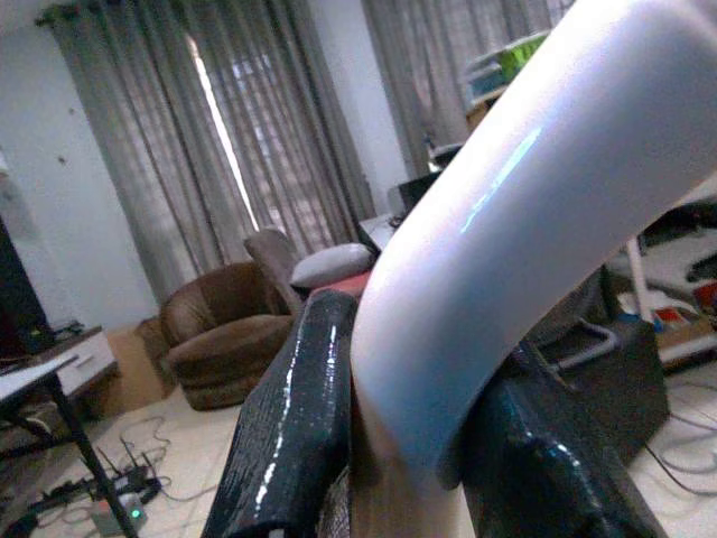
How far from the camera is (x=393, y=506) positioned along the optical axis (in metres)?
0.07

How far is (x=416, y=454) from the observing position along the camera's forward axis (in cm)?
6.6

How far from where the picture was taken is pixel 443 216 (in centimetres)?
6.1

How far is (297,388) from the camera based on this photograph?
0.202 ft

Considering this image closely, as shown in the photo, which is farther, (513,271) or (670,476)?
(670,476)

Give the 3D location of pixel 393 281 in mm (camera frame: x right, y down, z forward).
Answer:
(5, 2, 65)

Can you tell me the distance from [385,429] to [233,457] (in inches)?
0.84

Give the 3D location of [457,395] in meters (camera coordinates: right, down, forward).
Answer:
(0.014, 0.018, 0.063)

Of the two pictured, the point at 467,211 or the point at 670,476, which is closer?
the point at 467,211

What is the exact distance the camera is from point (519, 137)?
0.191 feet

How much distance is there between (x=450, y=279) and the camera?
0.198 ft

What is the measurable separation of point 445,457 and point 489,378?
0.045 ft

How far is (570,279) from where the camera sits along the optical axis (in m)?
0.06

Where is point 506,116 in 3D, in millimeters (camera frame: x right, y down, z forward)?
(19, -19, 59)

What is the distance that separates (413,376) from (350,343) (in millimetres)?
14

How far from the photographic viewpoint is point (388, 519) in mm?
70

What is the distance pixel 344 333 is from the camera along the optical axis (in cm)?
7.4
